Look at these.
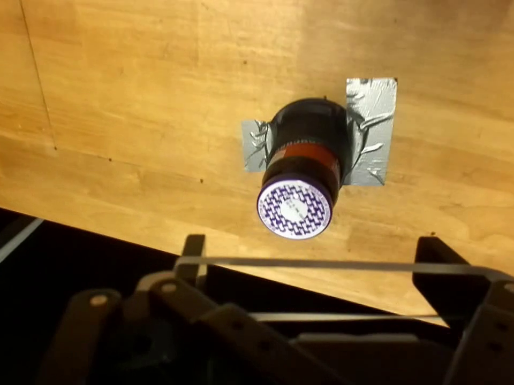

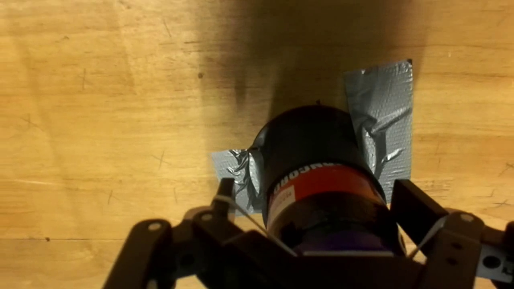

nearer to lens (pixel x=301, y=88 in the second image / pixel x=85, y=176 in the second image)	pixel x=301, y=88 in the second image
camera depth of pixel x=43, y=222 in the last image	11.8 inches
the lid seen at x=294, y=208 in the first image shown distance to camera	13.7 inches
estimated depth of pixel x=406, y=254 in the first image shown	20.3 inches
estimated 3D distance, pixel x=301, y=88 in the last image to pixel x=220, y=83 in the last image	2.5 inches
